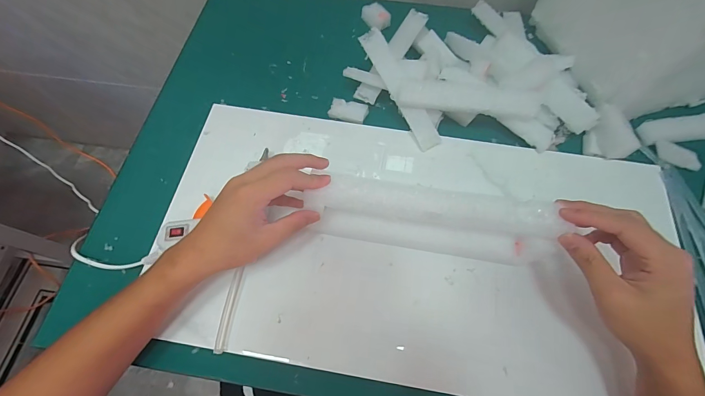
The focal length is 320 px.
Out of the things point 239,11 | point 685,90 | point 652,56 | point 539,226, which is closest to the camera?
point 539,226

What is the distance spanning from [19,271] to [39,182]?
383 millimetres

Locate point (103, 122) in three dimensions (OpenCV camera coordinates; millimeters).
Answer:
(-947, -289, 1231)

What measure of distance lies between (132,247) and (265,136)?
0.674 ft

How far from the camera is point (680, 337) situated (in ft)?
0.814

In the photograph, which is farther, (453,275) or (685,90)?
(685,90)

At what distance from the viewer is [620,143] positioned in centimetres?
40.7

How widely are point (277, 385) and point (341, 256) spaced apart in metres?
0.143

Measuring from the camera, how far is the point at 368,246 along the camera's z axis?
1.209 ft

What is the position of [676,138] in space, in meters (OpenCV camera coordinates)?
(0.429, -0.079, 0.427)

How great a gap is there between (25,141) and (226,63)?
140.2cm

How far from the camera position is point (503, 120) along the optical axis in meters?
0.424

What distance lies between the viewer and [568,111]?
1.374 ft

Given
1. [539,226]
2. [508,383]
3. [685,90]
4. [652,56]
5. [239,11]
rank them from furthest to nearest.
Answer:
1. [239,11]
2. [685,90]
3. [652,56]
4. [508,383]
5. [539,226]

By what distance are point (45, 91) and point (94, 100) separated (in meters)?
0.131

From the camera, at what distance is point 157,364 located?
33.2 centimetres

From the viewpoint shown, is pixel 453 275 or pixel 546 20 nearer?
pixel 453 275

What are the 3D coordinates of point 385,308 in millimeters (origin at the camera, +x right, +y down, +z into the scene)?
(36, 121, 353)

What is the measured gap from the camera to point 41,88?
107.4 cm

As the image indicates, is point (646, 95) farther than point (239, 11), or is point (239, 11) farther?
point (239, 11)

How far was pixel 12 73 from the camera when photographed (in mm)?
1005

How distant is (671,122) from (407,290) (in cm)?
43.0

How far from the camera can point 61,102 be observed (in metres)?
1.129
